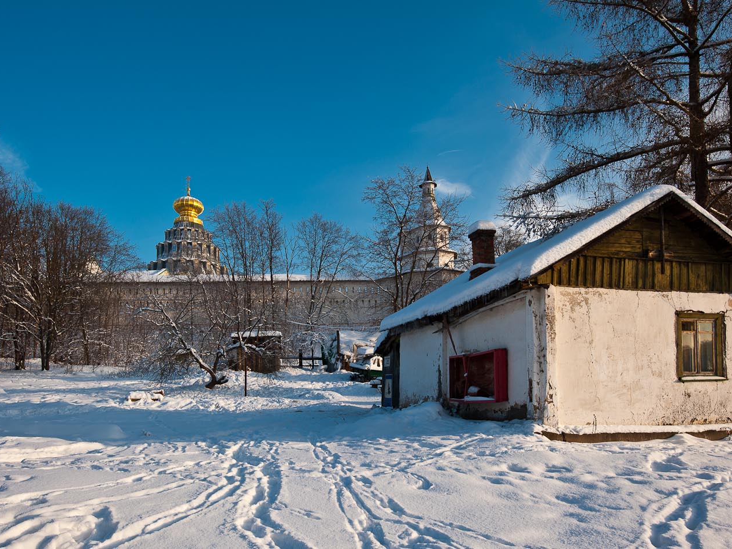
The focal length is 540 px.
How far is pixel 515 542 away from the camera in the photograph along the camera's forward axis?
14.7 feet

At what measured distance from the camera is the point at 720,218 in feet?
43.7

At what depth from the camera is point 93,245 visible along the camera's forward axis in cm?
3541

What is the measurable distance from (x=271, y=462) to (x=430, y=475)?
9.27ft

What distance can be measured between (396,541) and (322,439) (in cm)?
659

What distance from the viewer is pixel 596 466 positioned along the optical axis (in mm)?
7014

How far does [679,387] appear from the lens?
10451 mm

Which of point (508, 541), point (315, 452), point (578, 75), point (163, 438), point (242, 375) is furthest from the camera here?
point (242, 375)

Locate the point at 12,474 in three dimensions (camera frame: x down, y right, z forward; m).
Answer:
(2.69, -4.75, 7.18)

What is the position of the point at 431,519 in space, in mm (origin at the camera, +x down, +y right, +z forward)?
(2330, 626, 5099)

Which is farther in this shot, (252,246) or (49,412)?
(252,246)

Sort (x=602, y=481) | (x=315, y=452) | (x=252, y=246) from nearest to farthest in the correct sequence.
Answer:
(x=602, y=481) → (x=315, y=452) → (x=252, y=246)

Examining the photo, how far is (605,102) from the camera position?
1293 cm

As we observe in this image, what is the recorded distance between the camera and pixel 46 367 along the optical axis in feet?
95.8

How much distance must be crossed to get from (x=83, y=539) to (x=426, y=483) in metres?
3.74

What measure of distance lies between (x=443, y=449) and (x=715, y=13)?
11.8m

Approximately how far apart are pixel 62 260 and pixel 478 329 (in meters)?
30.1

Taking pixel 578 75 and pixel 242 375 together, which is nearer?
pixel 578 75

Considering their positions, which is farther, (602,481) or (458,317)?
(458,317)

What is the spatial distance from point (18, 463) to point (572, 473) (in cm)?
806

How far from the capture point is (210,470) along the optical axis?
7.80m

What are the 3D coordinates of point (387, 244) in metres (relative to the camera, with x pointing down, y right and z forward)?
(-1.91, 1.35, 33.79)

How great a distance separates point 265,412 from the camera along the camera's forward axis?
1644cm
